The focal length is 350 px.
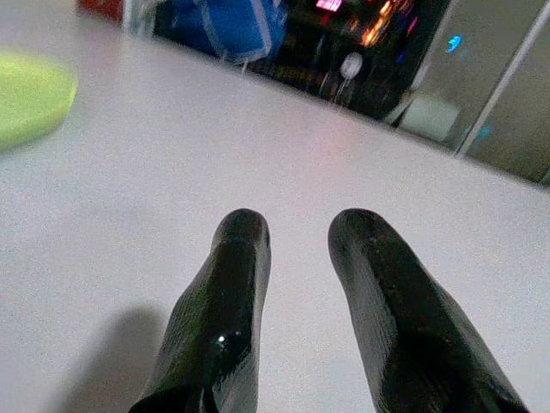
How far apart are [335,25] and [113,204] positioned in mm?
941

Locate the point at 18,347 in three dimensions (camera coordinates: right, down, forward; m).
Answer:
(-0.074, 0.041, 0.101)

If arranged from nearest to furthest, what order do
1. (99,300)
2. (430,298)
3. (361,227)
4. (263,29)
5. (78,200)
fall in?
(430,298), (361,227), (99,300), (78,200), (263,29)

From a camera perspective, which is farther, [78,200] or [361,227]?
[78,200]

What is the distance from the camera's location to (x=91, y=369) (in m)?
0.10

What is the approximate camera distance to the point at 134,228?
16.1 cm

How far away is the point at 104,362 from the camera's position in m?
0.10

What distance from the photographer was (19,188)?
0.538 feet

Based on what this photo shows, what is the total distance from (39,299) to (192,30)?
2.751ft

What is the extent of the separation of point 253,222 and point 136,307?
6.0cm

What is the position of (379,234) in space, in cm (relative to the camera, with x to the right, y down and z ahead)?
(2.5, 0.7, 8.3)

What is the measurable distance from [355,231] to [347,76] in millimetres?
942

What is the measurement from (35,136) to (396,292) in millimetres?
227

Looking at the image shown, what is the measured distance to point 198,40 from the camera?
825mm

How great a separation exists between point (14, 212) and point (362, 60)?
92.9 cm

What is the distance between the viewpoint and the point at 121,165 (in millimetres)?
208

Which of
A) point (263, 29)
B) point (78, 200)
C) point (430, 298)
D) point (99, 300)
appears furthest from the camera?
point (263, 29)

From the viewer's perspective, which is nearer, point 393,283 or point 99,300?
point 393,283

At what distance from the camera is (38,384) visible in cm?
9.3

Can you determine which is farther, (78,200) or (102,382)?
(78,200)

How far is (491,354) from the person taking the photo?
62 mm

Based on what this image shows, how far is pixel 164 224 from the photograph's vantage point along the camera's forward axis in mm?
169

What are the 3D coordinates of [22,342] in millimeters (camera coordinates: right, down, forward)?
(-74, 41, 102)
